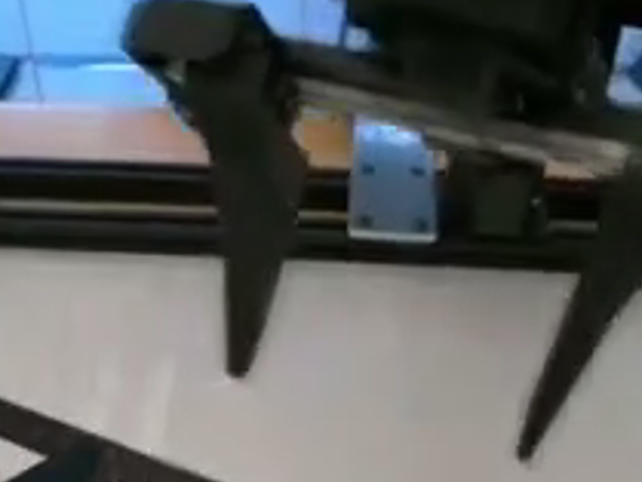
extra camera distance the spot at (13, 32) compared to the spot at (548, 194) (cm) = 199.3
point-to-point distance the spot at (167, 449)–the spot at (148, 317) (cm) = 9.8
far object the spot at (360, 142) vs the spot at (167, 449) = spot at (360, 142)
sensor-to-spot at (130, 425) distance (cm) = 48.3
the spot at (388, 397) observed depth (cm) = 50.6
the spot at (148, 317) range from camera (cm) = 54.7
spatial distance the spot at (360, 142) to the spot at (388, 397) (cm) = 19.9
